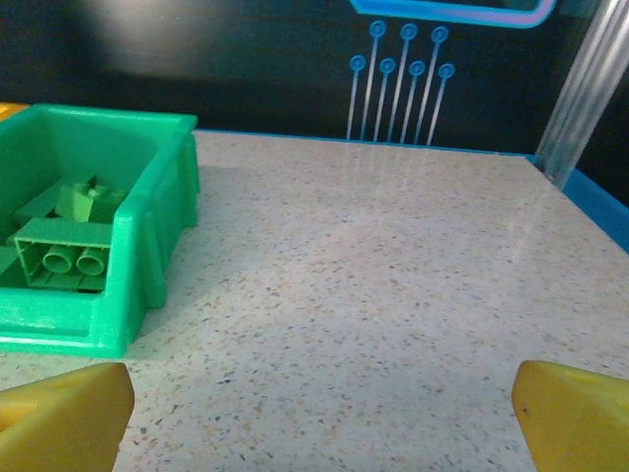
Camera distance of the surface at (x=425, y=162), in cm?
45.1 centimetres.
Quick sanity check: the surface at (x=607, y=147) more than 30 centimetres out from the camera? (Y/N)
Y.
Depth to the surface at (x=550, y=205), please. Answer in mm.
390 millimetres.
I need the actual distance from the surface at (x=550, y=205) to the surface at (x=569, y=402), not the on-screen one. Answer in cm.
37.5 centimetres.
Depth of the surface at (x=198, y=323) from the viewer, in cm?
22.9 centimetres.
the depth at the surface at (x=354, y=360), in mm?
216 millimetres.
